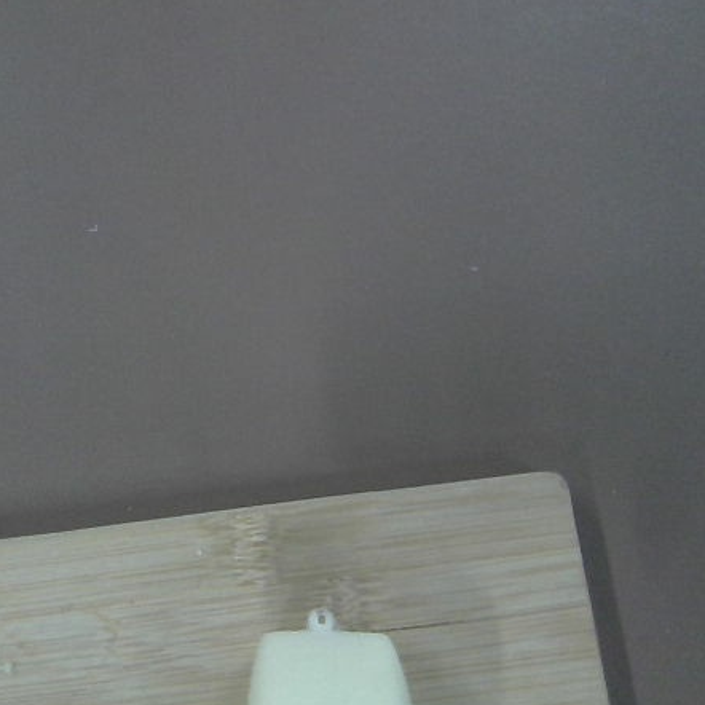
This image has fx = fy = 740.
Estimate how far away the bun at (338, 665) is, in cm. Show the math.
True size ≈ 3.2 cm
Edges: (252, 665), (402, 665)
Size in the image = 402 - 252 = 150 px
Depth = focal length · true size / size in the image = 740 · 3.2 / 150 = 15.8 cm
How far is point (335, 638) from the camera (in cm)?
16.4
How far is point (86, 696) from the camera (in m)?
0.187
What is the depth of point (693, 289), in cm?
21.9
